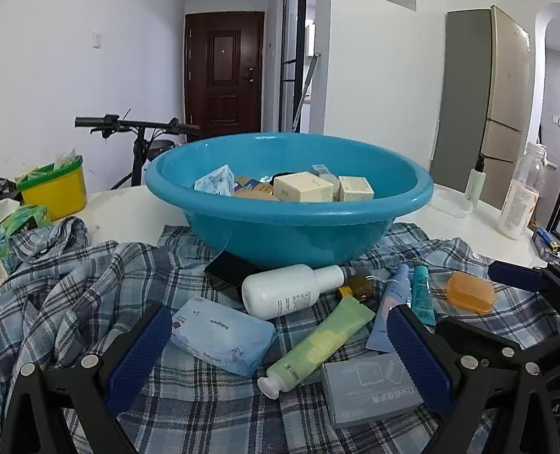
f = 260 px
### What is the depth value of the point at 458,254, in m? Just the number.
0.3

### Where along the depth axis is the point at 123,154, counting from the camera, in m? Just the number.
1.4

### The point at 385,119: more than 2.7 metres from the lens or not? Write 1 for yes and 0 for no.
0

